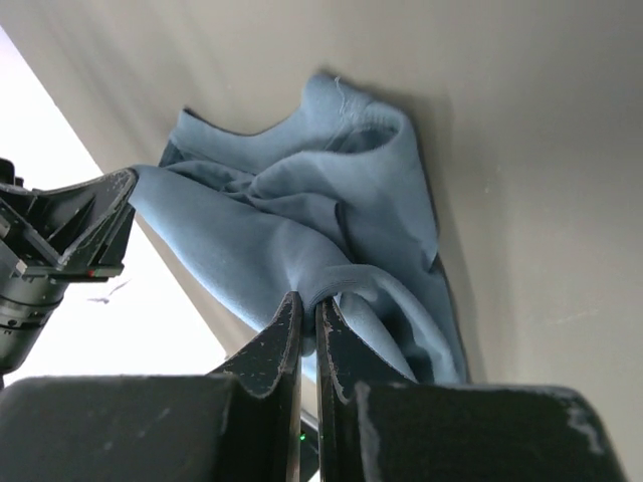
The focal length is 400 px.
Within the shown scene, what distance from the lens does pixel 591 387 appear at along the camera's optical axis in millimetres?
166

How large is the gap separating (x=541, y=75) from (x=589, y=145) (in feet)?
0.080

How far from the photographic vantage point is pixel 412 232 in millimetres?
177

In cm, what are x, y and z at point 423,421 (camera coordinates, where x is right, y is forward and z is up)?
(0.8, 3.1, -1.4)

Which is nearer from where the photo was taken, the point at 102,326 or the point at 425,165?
the point at 425,165

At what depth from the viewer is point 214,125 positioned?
0.870 ft

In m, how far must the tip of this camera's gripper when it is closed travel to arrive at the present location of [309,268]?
0.019

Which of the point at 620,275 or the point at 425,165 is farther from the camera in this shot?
the point at 425,165

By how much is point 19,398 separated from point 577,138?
0.446ft

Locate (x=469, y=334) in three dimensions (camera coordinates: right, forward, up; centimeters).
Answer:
(7.7, 20.3, -4.7)

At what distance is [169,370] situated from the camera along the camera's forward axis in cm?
79.0

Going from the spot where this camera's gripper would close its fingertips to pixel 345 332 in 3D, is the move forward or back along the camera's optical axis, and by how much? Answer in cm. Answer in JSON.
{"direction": "back", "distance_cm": 4.9}

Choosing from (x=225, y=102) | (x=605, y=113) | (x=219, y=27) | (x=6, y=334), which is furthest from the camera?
(x=6, y=334)

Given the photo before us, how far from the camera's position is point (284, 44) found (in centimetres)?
17.5

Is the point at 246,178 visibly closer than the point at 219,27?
No

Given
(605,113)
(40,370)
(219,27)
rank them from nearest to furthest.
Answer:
(605,113), (219,27), (40,370)

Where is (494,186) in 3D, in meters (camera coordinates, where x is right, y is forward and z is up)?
(0.063, 0.142, 0.021)

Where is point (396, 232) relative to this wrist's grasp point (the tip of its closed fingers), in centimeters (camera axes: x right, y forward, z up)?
(3.9, 3.4, 2.6)

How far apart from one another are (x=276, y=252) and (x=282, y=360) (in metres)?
0.112

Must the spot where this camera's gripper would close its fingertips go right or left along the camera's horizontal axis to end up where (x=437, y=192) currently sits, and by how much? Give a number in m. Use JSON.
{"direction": "right", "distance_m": 0.052}

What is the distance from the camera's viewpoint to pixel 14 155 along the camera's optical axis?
0.607m

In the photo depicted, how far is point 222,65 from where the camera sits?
21.8 cm

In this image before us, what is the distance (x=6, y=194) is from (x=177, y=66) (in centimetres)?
17.6

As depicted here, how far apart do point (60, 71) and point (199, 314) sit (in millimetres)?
499

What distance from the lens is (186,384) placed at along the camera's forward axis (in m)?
0.033

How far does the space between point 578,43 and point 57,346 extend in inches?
31.63

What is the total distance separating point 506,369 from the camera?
0.198 m
